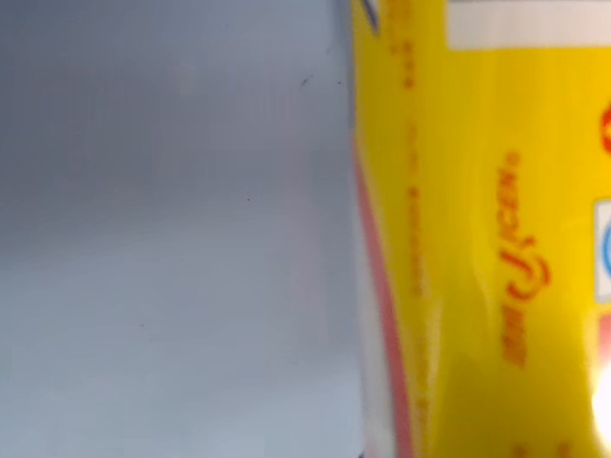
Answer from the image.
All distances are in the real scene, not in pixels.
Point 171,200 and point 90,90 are four centimetres apart.
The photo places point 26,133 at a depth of nineteen centimetres.
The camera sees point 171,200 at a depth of twenty-one centimetres.
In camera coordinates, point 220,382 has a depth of twenty-two centimetres.
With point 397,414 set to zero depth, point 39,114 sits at thirteen centimetres.
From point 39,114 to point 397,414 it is sixteen centimetres.
